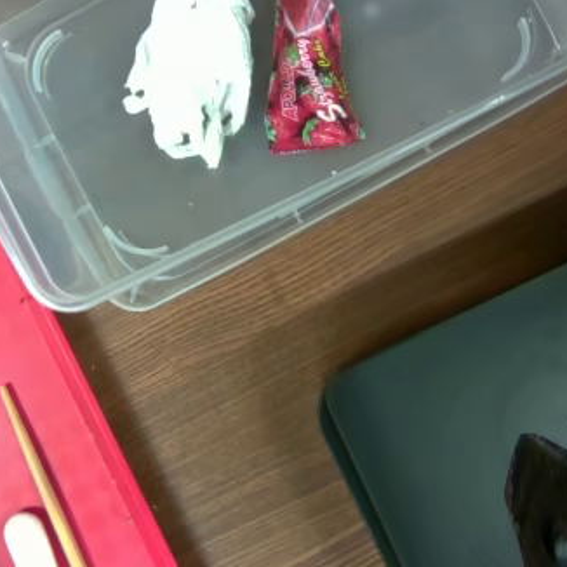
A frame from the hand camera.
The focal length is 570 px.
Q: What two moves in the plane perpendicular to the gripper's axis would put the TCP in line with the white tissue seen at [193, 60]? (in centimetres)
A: 2.4 cm to the left and 4.0 cm up.
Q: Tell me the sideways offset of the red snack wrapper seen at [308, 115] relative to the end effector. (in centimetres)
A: 3.8 cm to the right.
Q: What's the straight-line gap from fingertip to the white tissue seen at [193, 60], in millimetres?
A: Approx. 249 mm.
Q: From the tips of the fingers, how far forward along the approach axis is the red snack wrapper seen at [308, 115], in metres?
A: Approx. 0.242 m.
